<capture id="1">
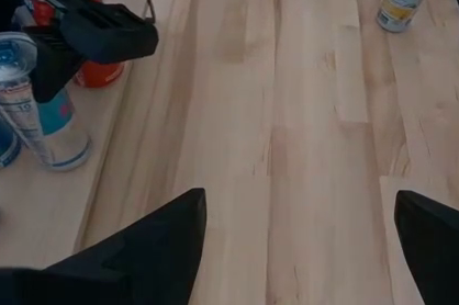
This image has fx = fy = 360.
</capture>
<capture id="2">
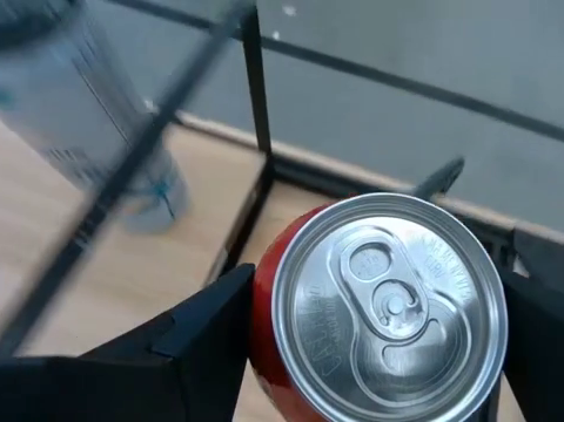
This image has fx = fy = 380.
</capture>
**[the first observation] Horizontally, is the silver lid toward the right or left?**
left

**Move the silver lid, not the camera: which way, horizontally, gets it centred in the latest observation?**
left

